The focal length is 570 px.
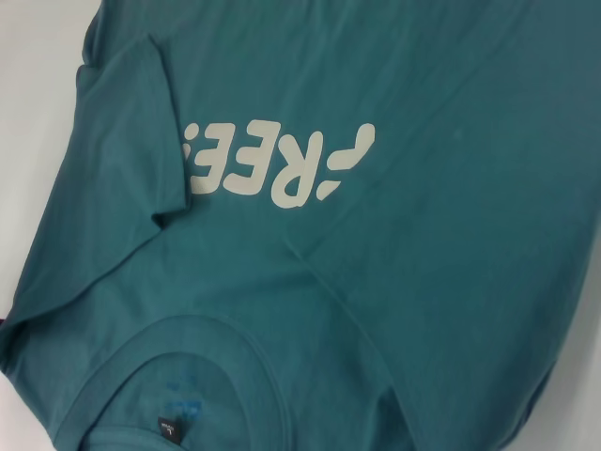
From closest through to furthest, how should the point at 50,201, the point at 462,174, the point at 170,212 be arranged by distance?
1. the point at 462,174
2. the point at 170,212
3. the point at 50,201

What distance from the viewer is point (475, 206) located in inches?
11.16

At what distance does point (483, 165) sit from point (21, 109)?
0.512 meters

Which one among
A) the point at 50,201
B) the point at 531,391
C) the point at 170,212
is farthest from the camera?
the point at 50,201

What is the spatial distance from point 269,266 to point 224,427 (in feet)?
0.312

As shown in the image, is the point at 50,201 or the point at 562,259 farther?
the point at 50,201

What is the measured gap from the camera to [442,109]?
31.2cm

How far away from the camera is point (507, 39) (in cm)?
30.3

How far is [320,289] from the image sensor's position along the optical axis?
0.319m

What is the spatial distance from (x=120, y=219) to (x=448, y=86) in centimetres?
26.7

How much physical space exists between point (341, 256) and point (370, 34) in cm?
14.5

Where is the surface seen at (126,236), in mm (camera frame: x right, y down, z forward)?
(-136, 7, 434)

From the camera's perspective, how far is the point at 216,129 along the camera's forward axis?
0.417 metres

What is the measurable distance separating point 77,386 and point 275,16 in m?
0.301

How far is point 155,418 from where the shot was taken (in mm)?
359

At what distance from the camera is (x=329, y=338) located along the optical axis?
306mm

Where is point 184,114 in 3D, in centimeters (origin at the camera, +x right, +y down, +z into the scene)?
(-9.4, -8.8, 44.4)

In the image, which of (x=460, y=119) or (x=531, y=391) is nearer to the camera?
(x=531, y=391)

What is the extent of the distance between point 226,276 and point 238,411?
83 millimetres

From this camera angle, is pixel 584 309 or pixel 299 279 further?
pixel 299 279

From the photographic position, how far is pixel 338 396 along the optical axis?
293 millimetres

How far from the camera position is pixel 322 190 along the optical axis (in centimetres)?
34.2

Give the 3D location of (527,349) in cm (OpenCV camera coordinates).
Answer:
(9.5, 5.2, 24.5)
